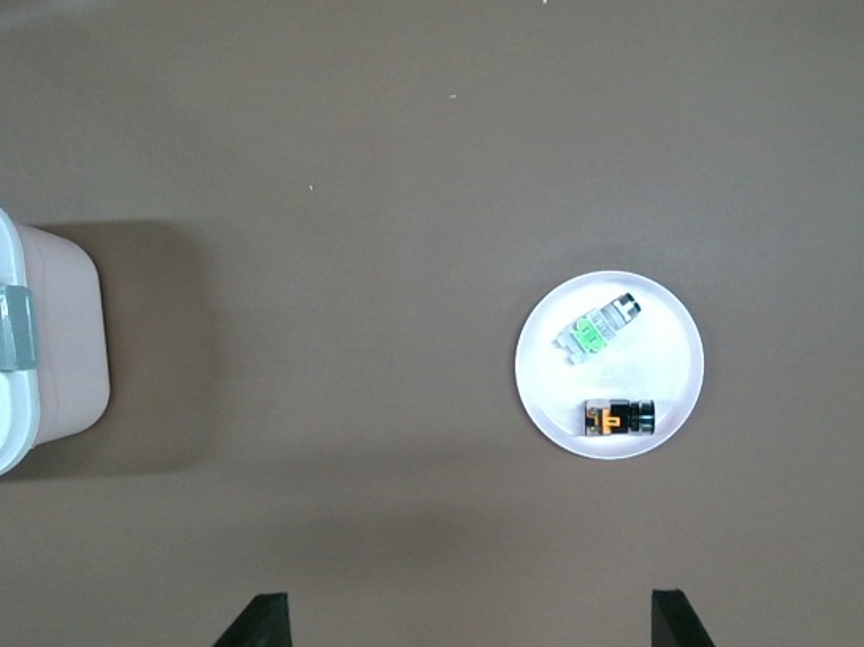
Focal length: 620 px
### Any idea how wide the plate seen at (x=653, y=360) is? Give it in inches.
7.3

